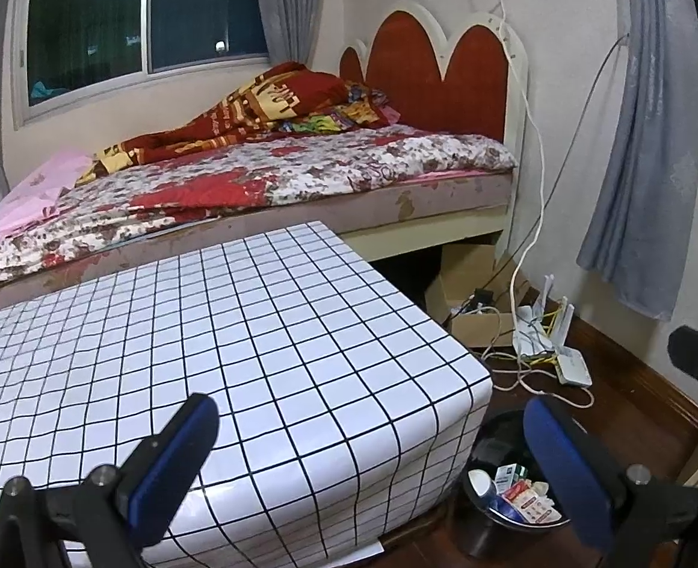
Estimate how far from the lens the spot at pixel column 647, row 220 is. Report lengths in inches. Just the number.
23.4
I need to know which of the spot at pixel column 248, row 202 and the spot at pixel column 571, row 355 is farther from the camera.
spot at pixel column 571, row 355
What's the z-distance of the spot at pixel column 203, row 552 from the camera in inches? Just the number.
10.2
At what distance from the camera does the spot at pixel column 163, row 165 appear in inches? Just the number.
45.7
